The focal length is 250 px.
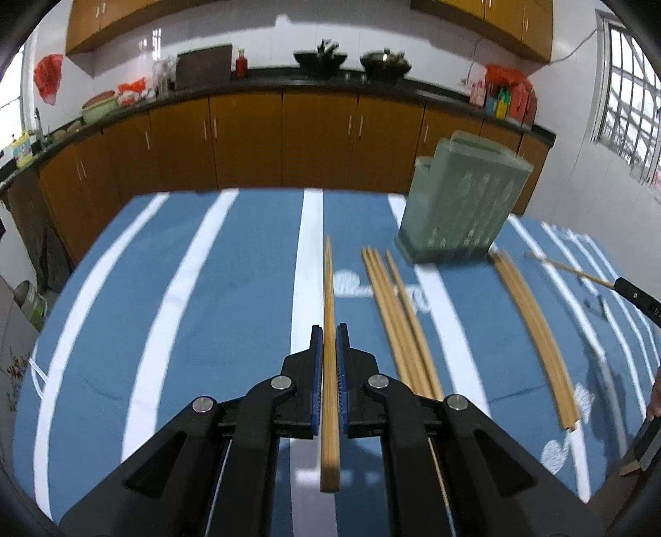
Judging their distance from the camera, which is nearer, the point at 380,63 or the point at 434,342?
the point at 434,342

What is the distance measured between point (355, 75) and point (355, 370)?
1746 millimetres

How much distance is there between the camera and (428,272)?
10.76 inches

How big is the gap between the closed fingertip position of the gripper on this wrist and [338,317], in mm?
91

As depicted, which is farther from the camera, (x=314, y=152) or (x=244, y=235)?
(x=314, y=152)

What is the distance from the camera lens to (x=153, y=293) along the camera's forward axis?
215 millimetres

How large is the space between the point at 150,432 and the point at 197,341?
90 mm

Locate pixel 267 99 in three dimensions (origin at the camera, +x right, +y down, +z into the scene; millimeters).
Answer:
(-305, -822, 1024)

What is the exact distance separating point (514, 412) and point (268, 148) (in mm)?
1387

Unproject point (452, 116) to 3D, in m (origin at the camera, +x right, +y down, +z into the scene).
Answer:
(0.700, -0.861, 1.137)

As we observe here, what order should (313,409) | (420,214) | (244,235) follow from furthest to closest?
(244,235), (420,214), (313,409)

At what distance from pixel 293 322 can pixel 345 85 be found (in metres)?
1.241

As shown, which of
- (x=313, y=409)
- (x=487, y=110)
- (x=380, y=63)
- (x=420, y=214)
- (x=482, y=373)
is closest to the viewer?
(x=313, y=409)

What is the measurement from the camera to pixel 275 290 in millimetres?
237

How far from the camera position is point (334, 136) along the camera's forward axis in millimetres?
1205

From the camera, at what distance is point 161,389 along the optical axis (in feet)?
0.492

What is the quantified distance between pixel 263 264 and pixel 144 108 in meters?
1.405

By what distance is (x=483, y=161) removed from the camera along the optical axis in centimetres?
18.9

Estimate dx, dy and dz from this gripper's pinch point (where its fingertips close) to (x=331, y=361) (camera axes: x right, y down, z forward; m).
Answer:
(0.001, 0.011, -0.012)

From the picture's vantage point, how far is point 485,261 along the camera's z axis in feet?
0.980

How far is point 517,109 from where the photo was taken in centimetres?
120.5

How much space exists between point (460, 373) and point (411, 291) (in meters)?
0.098

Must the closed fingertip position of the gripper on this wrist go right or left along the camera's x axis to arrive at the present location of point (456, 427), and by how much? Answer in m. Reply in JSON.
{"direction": "right", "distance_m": 0.035}

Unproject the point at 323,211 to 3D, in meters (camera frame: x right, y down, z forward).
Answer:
(-0.008, -0.077, 0.342)

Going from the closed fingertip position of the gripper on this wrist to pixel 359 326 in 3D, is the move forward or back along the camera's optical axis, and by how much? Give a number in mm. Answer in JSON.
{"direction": "forward", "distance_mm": 86}

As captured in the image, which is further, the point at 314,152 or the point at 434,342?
the point at 314,152

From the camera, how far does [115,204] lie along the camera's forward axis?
1.172 metres
